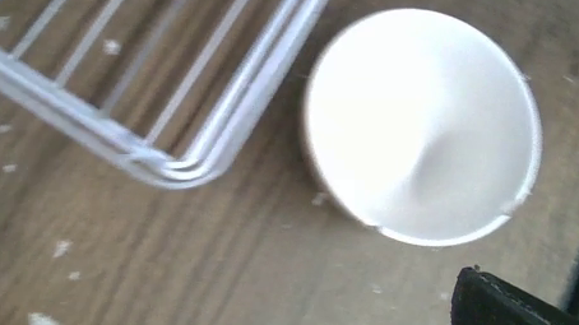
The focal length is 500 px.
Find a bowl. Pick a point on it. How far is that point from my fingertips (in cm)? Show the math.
Where the fingertips would meet: at (219, 304), depth ≈ 9.5 cm
Bowl: at (422, 119), depth ≈ 29.5 cm
Ahead = object depth - fingertip depth = 29.5 - 9.5 = 20.0 cm
Right of the fingertips ≈ 12.1 cm
Down from the fingertips ≈ -3.7 cm
Distance = sqrt(ahead^2 + right^2 + down^2) = sqrt(20.0^2 + 12.1^2 + (-3.7)^2) = 23.7 cm
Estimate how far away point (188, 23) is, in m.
0.305
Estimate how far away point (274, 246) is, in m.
0.284
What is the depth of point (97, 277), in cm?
27.2
